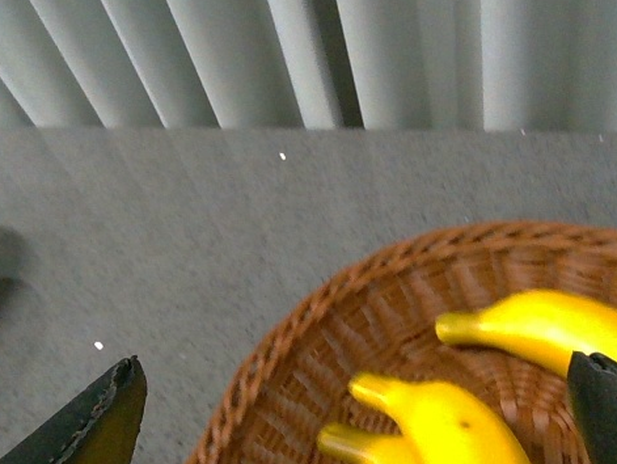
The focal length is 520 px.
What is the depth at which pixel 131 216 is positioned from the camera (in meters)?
0.499

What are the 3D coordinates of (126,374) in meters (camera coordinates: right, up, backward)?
(-0.033, -0.026, -0.093)

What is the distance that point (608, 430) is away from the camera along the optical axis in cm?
8.8

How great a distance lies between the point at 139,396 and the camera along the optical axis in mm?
96

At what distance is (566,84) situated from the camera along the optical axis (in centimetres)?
43.5

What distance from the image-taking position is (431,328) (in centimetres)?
29.4

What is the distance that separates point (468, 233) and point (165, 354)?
0.218m

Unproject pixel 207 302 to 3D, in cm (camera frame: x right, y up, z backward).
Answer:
(-7.5, -5.2, -38.5)

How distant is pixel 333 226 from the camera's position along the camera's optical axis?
16.11 inches

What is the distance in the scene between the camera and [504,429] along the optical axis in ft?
0.688

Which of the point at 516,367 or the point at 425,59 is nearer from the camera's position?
the point at 516,367

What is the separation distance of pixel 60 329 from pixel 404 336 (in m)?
0.277

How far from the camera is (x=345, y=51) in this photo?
48.0cm

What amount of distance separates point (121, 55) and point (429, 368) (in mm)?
512

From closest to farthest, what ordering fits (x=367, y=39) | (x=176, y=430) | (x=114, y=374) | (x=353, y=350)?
(x=114, y=374) → (x=353, y=350) → (x=176, y=430) → (x=367, y=39)

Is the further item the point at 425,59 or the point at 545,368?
the point at 425,59

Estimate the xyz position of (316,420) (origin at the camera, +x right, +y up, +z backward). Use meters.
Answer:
(0.004, -0.098, -0.267)

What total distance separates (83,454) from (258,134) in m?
0.497

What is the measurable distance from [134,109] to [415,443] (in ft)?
1.846

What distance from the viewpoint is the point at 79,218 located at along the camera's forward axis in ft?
1.723

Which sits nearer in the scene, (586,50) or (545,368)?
(545,368)

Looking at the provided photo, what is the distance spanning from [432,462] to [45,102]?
684mm

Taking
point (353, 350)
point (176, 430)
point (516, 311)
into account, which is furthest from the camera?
point (176, 430)
